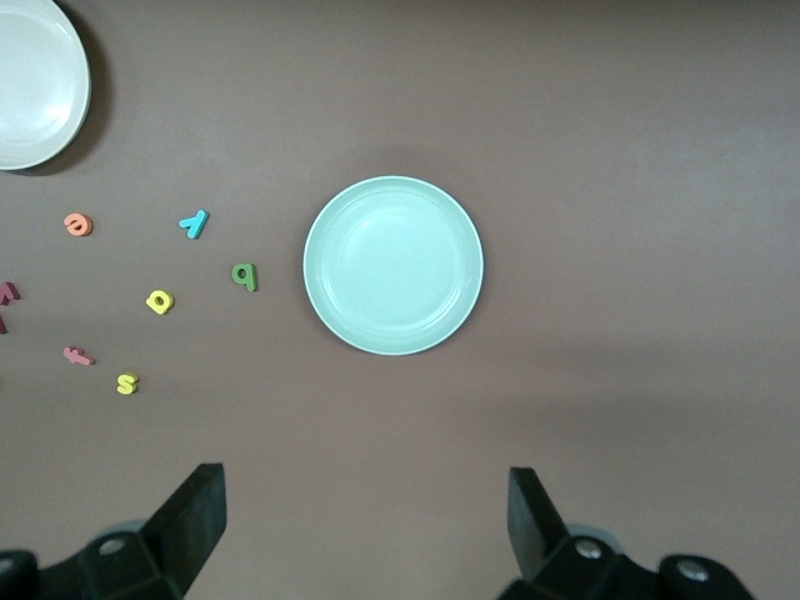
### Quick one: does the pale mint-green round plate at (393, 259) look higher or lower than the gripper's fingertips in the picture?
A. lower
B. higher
B.

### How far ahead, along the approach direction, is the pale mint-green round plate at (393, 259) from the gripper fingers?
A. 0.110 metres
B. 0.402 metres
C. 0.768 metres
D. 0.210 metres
B.

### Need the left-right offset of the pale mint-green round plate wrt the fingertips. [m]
right 0.003 metres

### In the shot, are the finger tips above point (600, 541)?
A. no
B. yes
B.

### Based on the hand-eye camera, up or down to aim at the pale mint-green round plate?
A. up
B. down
A.

